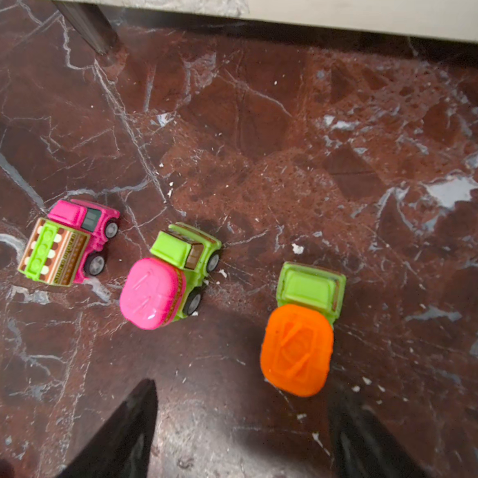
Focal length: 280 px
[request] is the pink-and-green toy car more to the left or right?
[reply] Left
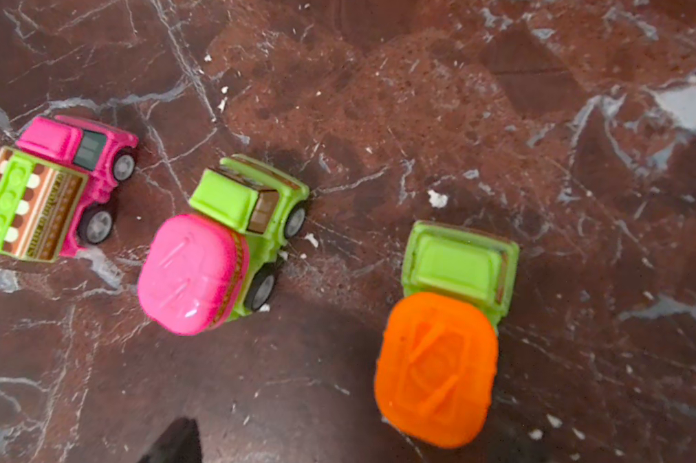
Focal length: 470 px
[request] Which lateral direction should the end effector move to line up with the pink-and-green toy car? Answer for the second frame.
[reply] Left
